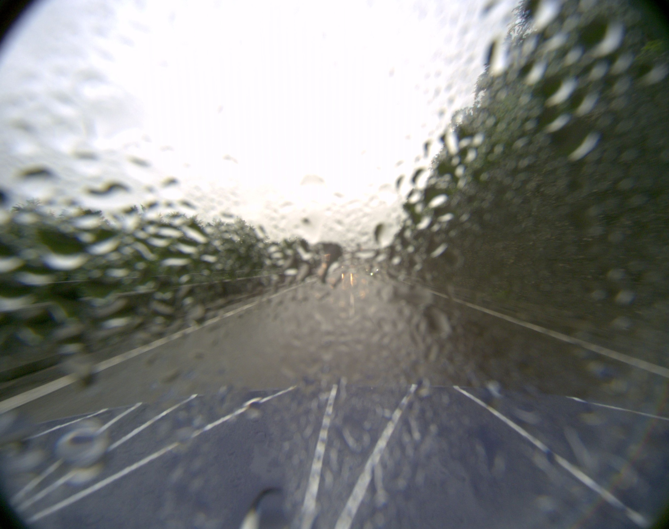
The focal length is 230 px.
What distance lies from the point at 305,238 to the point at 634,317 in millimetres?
69737

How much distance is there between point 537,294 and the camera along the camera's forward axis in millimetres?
7087

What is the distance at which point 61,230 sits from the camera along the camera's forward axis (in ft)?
54.2

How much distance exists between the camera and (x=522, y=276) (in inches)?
312

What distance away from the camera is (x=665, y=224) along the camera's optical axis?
4.54 metres

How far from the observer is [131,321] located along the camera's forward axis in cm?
587

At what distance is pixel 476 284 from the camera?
1056cm

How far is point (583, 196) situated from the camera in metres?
6.43

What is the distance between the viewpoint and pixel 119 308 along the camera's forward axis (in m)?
5.59

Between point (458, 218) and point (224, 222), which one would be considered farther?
point (224, 222)

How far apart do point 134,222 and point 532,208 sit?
4352 centimetres

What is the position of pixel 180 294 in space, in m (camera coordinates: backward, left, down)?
(-7.55, 4.98, 0.88)

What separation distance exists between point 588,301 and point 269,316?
8408 mm

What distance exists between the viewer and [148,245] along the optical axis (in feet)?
76.7

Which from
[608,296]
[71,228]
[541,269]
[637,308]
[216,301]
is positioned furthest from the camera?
[71,228]

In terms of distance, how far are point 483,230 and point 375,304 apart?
6654 mm

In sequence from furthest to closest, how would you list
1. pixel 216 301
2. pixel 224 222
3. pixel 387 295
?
pixel 224 222, pixel 387 295, pixel 216 301

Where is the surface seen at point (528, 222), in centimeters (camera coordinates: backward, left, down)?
(-831, -683, -158)

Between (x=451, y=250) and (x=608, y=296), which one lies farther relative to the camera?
(x=451, y=250)

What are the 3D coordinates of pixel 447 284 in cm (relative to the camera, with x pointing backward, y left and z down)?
(-1348, -639, 96)

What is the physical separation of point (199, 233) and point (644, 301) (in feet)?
129

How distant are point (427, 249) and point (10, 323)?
811 inches

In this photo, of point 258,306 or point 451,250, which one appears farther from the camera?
point 451,250
